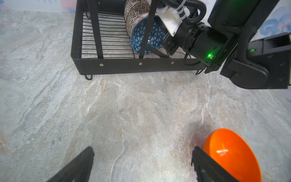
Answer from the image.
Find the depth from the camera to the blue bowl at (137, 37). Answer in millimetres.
294 mm
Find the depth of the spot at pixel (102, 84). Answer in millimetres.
281 mm
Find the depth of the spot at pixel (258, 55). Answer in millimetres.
156 mm
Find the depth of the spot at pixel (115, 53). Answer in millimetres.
342 mm
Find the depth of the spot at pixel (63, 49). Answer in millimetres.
305 mm
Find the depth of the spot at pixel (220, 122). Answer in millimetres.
308 mm
